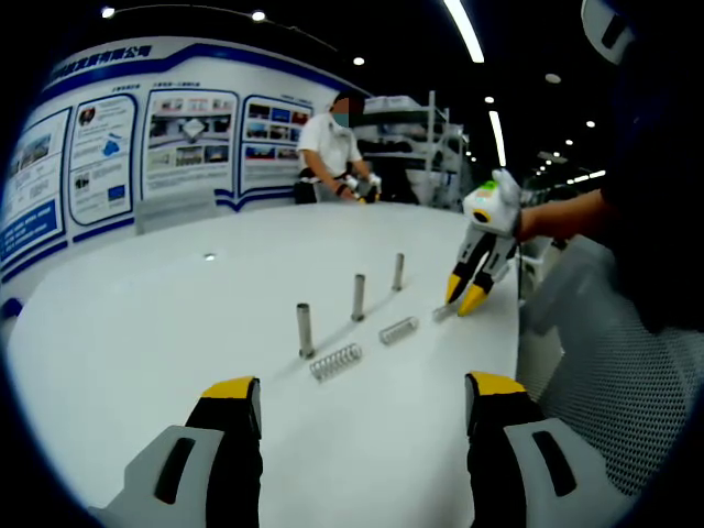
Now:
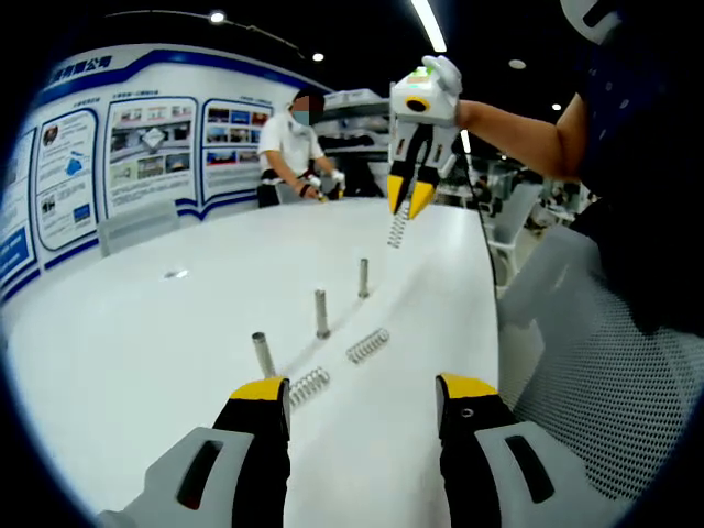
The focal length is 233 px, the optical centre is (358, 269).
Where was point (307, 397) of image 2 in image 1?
[338, 370]
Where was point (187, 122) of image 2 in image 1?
[228, 116]
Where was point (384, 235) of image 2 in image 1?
[420, 237]
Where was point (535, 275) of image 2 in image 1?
[559, 282]
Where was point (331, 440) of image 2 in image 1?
[358, 411]
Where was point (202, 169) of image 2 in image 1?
[241, 163]
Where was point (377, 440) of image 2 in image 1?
[402, 415]
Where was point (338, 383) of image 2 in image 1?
[368, 361]
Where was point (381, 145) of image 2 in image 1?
[419, 153]
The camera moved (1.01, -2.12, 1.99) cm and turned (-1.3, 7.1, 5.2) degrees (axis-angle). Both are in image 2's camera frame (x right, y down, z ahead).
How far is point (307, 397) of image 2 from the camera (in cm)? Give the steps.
In image 1: (338, 370)
Lens distortion: too large to triangulate
Depth by eye ~ 17.9 cm
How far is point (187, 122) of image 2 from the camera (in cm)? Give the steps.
In image 1: (228, 116)
Lens distortion: too large to triangulate
Depth by eye ~ 136.5 cm
